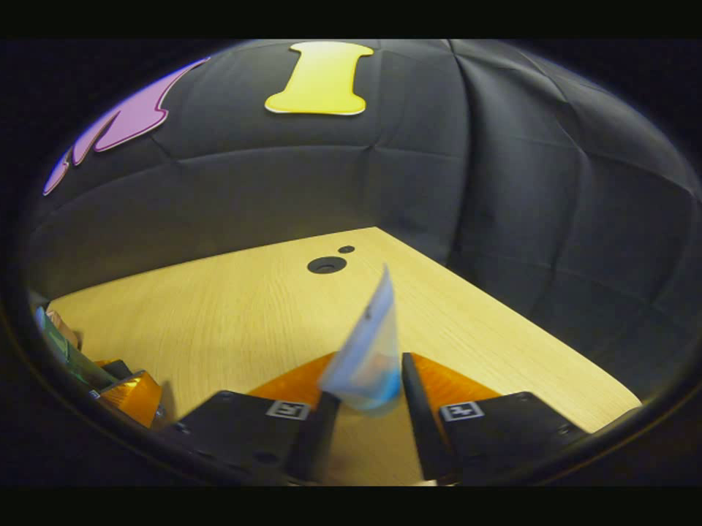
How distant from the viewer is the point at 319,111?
289 mm

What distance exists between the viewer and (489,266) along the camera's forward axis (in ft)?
1.68

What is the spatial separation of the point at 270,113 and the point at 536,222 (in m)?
0.57

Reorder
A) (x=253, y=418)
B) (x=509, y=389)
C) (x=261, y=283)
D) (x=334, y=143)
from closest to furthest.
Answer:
(x=253, y=418) → (x=509, y=389) → (x=261, y=283) → (x=334, y=143)

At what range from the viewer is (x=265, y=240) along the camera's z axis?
1.276 feet

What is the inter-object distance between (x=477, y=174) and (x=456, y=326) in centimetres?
47.3

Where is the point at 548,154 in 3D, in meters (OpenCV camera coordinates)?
(0.436, -0.288, 0.320)

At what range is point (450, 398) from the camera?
7.8 centimetres

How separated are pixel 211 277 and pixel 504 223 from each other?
604mm

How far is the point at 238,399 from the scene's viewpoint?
0.07m

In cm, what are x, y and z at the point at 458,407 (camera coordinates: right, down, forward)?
(3.9, 6.2, 6.4)

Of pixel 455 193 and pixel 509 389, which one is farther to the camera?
pixel 455 193

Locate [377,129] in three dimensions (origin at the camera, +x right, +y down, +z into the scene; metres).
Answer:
(0.041, -0.266, 0.343)

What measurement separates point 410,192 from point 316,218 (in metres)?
0.20

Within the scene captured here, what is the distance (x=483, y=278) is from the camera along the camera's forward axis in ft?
1.75

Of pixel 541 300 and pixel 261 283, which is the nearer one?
pixel 261 283

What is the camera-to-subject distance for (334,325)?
19.7 cm

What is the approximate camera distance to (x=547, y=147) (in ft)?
1.04

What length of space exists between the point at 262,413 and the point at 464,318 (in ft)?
0.61

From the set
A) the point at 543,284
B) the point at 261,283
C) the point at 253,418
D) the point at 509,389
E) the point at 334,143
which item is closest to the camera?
the point at 253,418

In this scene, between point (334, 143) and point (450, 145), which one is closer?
point (334, 143)

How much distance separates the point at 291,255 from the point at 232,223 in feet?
0.39

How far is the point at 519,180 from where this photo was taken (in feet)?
1.30
